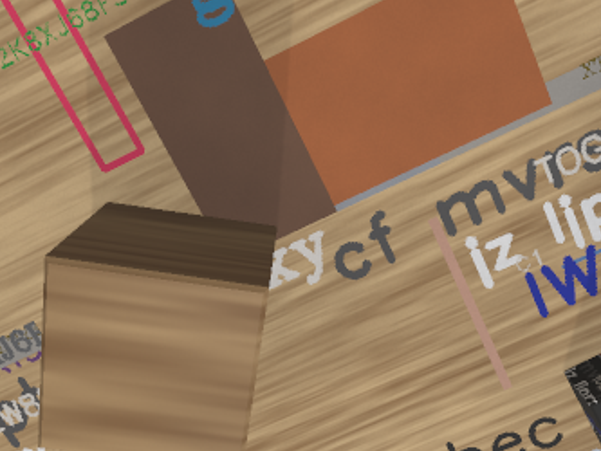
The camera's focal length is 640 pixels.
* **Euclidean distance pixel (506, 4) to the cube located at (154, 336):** 13 cm
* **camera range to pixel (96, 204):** 20 cm
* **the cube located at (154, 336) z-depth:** 16 cm
